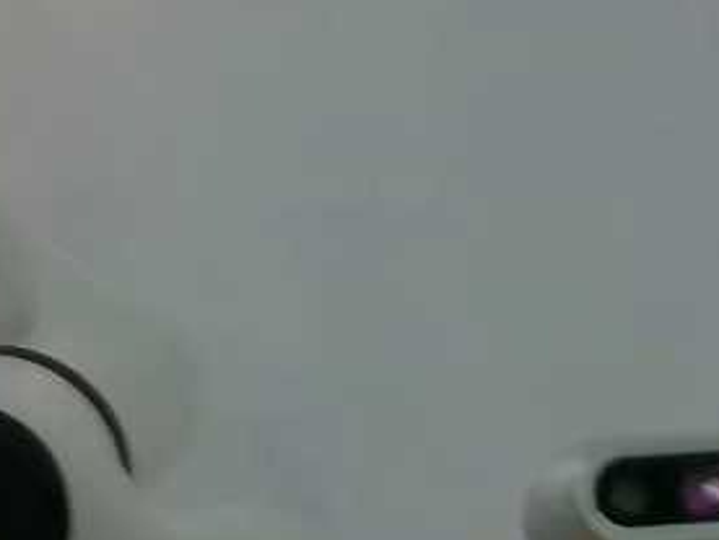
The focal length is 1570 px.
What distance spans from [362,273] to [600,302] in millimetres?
109

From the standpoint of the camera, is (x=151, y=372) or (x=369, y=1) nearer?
(x=151, y=372)

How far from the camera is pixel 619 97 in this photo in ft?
2.277

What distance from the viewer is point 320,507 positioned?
28.41 inches

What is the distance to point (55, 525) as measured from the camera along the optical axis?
1.373ft

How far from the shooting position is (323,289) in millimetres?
714

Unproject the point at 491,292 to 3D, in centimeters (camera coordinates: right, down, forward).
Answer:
(6.0, 1.0, 70.6)

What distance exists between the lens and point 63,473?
0.420 m

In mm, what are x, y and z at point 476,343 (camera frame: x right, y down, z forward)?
(53, 33, 709)

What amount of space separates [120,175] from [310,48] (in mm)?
102

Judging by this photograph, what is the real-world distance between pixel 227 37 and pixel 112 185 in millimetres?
83

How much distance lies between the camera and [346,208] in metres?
0.710

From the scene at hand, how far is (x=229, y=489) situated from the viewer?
0.725 m

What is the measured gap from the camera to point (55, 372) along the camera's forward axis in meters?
0.444

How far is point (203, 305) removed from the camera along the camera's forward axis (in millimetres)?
719

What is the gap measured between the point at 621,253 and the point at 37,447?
0.349m

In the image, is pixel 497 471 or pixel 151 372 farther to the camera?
pixel 497 471

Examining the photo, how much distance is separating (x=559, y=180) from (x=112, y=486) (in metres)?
0.327

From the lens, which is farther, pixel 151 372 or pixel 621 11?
pixel 621 11

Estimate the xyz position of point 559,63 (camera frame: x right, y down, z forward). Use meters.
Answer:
(0.088, -0.091, 0.695)

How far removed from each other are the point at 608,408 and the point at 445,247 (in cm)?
10.4
